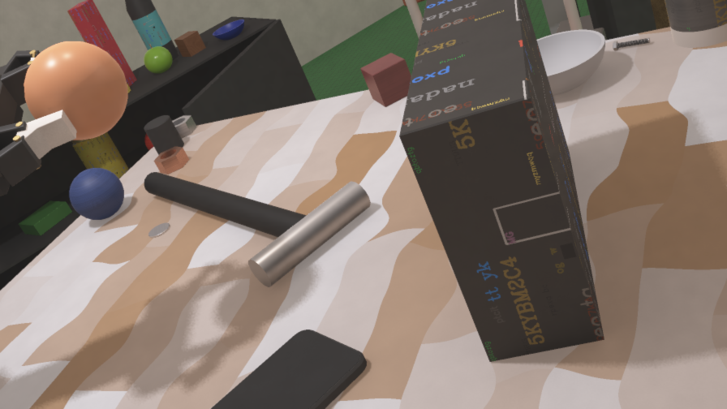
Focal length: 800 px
Input: Estimate how far from the lens the nut at <171, 160> is. Tell me briefly.
Output: The camera is separated from the nut at <171, 160> by 91.6 cm.
Input: Estimate the camera's range to the ball at <96, 194>. Tell me briefly.
Output: The ball at <96, 194> has a depth from the camera of 84.2 cm.
Input: Guess how far the coin at <159, 230> is from the lens. Tell me briefly.
Output: The estimated depth of the coin at <159, 230> from the camera is 79.1 cm.
Input: what depth is point <630, 228> at
Tell me briefly.
Output: Point <630, 228> sits 51.4 cm from the camera.
Input: Give an estimate of the distance between the nut at <171, 160> and the coin at <159, 230>. Tell me briefly.
Output: The distance separating the nut at <171, 160> and the coin at <159, 230> is roughly 14.8 cm.
